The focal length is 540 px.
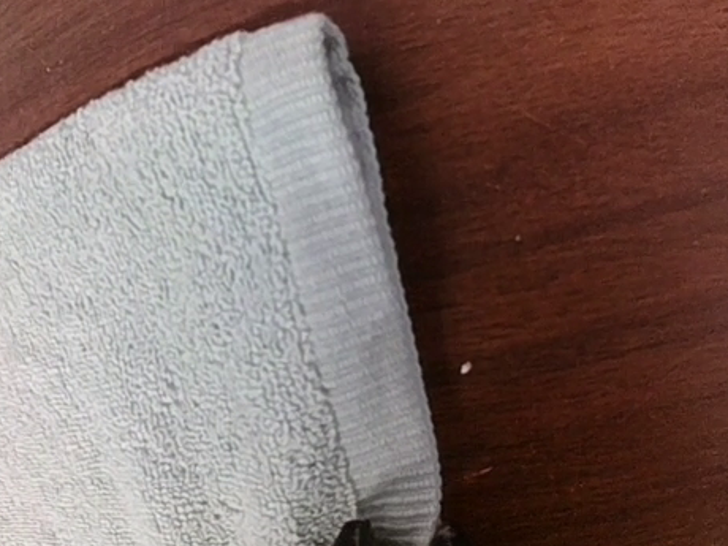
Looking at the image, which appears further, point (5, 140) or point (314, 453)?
point (5, 140)

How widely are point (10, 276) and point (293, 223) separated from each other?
0.079 meters

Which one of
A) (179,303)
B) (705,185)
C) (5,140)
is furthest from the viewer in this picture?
(5,140)

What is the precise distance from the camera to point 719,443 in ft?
0.259

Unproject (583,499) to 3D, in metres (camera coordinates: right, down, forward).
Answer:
(0.040, 0.042, 0.088)

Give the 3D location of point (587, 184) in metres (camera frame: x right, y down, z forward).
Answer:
(0.037, -0.014, 0.082)

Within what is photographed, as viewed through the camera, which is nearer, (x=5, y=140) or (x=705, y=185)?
(x=705, y=185)

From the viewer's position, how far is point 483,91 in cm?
8.5

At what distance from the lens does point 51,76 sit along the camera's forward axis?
0.369 ft

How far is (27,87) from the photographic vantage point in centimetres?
11.5

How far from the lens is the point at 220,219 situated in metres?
0.091

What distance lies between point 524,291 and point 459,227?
15 millimetres

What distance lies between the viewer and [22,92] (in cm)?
11.6

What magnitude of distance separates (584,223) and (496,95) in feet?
0.085

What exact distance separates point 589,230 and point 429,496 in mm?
52

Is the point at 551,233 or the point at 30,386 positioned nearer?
the point at 551,233

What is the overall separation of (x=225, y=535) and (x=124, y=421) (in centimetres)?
3.3

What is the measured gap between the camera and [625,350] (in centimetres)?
8.3

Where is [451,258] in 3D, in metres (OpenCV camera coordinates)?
(0.015, -0.002, 0.090)

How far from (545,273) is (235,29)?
7.4cm

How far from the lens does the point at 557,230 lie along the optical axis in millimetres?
84

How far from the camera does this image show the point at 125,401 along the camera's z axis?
0.105m

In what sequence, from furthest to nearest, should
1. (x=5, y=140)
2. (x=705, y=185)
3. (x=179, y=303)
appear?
(x=5, y=140) > (x=179, y=303) > (x=705, y=185)
